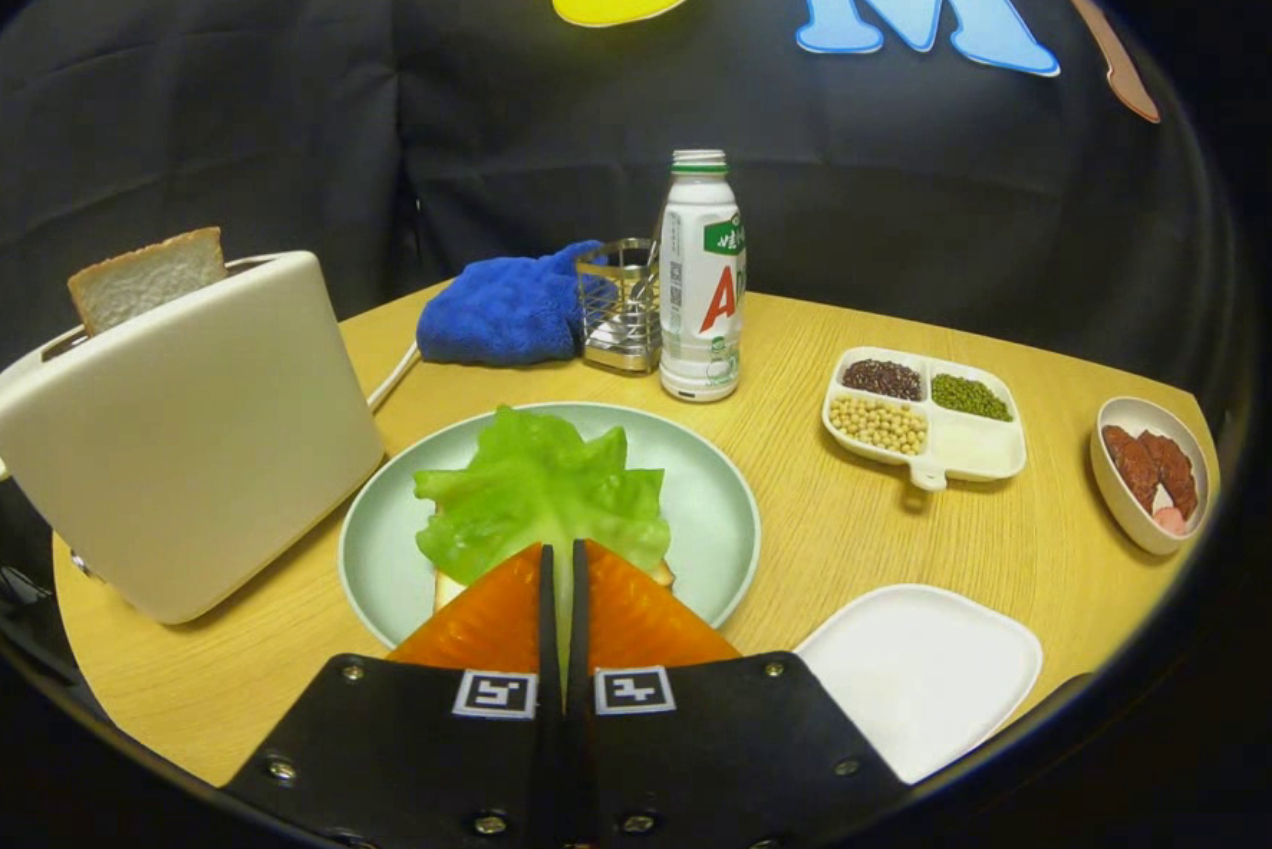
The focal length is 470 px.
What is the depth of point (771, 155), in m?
0.520
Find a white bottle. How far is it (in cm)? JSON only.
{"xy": [702, 279], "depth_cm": 31.2}
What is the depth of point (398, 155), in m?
0.968
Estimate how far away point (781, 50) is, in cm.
43.3
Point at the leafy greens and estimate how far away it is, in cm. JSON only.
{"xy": [539, 493], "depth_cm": 16.7}
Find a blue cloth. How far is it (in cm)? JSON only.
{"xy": [508, 311], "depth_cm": 41.2}
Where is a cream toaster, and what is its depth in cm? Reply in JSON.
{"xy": [195, 443], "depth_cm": 16.0}
